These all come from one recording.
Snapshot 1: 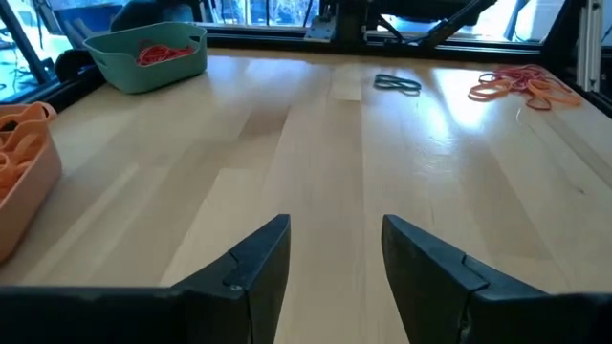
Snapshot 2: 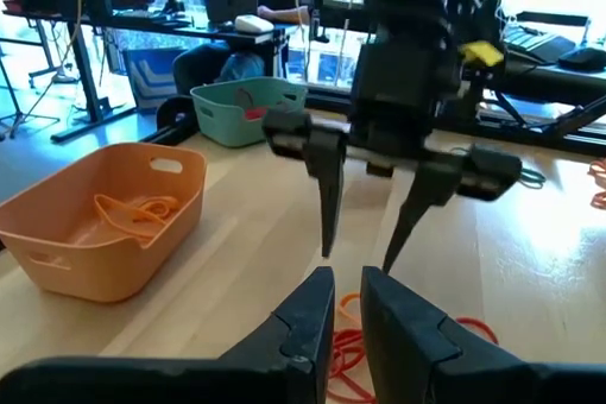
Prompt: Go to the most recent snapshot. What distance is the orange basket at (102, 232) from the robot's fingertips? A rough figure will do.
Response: approximately 294 millimeters

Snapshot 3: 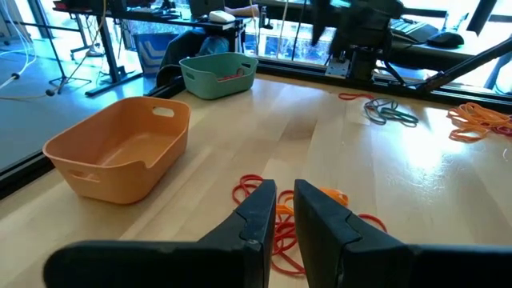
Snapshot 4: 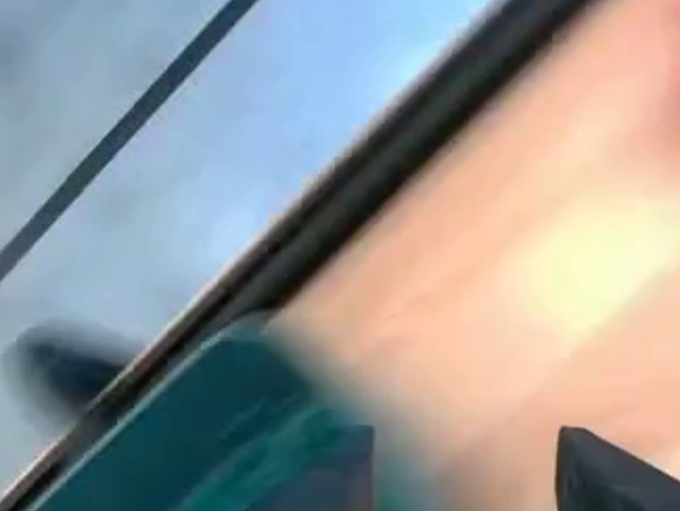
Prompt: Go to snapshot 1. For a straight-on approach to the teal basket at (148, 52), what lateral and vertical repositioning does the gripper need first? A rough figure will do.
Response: left: 239 millimeters, then up: 71 millimeters

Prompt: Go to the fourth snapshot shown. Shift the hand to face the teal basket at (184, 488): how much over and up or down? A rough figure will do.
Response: left: 95 millimeters, then down: 84 millimeters

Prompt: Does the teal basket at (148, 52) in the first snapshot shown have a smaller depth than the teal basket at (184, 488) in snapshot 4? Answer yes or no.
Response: no

